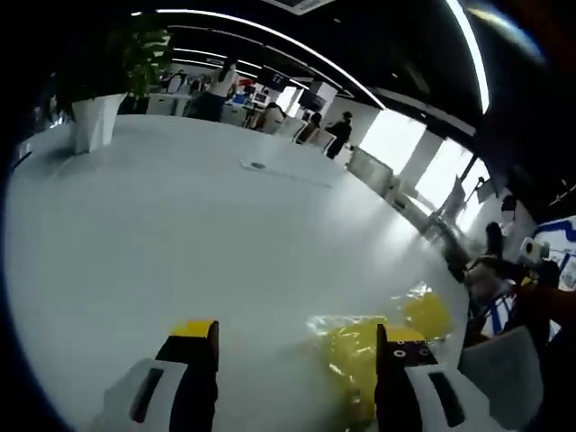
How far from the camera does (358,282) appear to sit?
0.252 metres

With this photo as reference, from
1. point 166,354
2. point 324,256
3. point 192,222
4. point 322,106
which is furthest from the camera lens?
point 322,106

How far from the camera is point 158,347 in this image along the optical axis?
0.089 meters

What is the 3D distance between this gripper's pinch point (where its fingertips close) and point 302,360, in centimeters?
5.6

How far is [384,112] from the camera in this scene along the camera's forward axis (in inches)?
165.31

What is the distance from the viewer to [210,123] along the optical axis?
0.645 m

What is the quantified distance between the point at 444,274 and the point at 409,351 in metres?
0.593

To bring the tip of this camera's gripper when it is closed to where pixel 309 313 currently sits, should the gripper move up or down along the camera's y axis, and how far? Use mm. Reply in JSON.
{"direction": "down", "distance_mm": 28}

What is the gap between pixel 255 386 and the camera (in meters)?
0.101

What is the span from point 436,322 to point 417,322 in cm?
3.6

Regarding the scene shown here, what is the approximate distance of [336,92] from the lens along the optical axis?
4845 millimetres

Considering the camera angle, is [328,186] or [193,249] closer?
[193,249]

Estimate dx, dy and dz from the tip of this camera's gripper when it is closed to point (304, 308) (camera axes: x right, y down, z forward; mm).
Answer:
(9, 23, 56)

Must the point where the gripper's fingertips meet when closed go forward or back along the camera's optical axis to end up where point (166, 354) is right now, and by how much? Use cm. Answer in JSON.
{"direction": "back", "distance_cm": 6.6}

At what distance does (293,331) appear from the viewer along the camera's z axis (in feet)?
0.505

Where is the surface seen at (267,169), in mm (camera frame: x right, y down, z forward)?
(-73, -156, 440)

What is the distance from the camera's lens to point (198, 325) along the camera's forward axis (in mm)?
87

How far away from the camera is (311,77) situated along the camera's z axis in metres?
4.682

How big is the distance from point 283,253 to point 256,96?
3.317 metres

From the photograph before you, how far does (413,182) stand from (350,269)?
474.2cm

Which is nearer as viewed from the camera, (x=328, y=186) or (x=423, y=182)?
(x=328, y=186)

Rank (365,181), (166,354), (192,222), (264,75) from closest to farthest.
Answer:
1. (166,354)
2. (192,222)
3. (365,181)
4. (264,75)

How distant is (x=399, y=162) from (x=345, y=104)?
9.105 feet

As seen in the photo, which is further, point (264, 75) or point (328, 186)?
point (264, 75)

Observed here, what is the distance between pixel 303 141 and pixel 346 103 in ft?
12.914

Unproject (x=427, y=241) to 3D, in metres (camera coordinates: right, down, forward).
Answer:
(0.542, 0.031, 0.667)

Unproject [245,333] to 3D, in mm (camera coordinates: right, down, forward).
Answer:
(-42, 79, 134)
